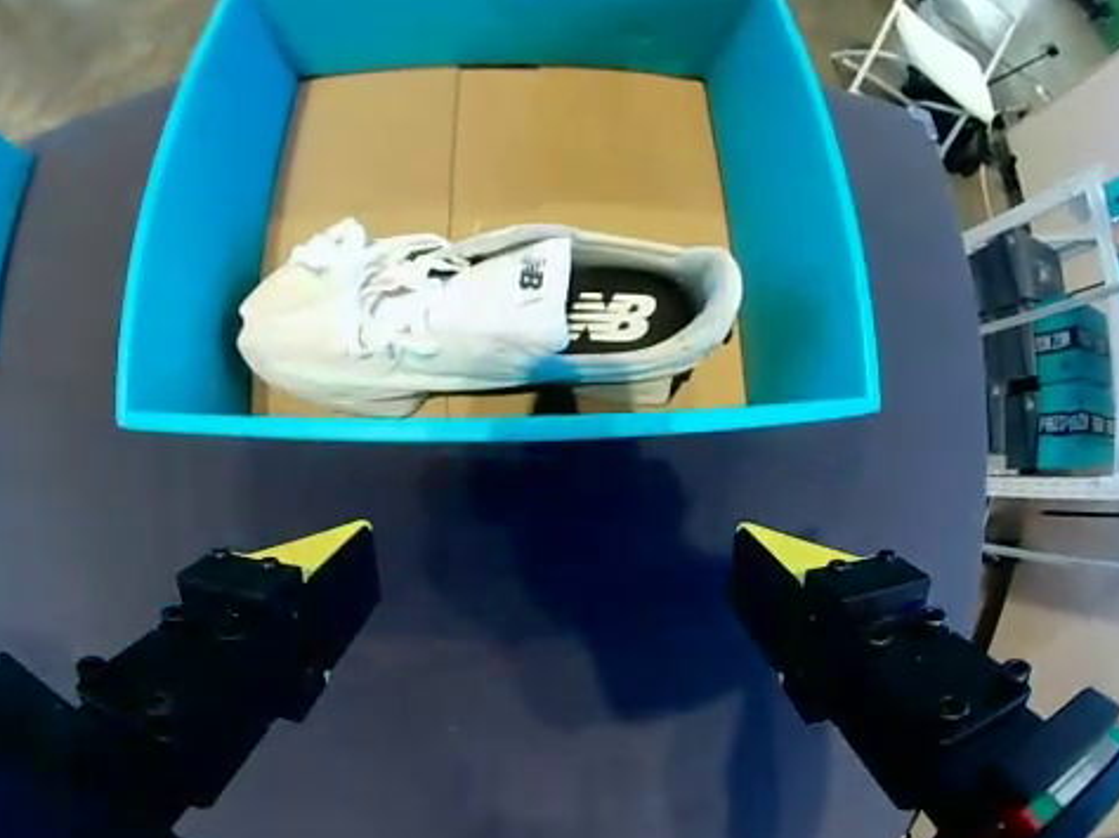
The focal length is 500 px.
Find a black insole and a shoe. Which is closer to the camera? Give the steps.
Black insole: at (622, 312), depth ~ 28.9 cm
Shoe: at (369, 326), depth ~ 23.5 cm
Compare the depths: 23.5 < 28.9
Answer: shoe
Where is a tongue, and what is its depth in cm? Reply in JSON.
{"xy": [506, 296], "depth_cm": 21.7}
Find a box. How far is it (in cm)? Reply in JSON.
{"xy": [447, 1], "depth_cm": 28.1}
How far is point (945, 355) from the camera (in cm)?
37.7
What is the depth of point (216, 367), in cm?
25.9
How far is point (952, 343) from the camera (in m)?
0.380
